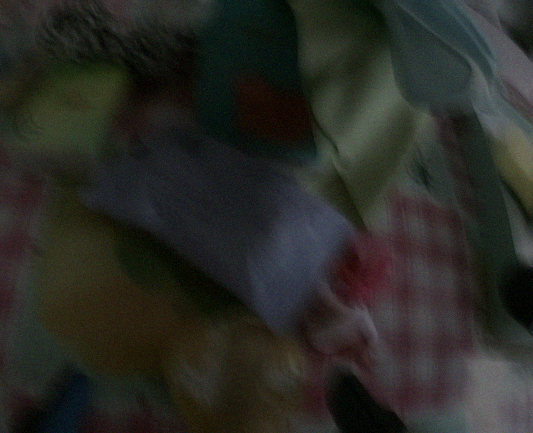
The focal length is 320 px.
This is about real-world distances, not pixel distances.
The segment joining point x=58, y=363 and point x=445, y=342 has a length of 25 cm.
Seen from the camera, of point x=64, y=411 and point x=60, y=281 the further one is point x=60, y=281.
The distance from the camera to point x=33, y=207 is 16 cm.
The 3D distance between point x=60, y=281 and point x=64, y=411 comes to 9 cm.
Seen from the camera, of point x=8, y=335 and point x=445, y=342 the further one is point x=445, y=342.
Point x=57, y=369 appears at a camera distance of 12 cm.
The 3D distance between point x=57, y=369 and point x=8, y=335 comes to 4 cm.
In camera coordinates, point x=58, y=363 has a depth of 13 cm.
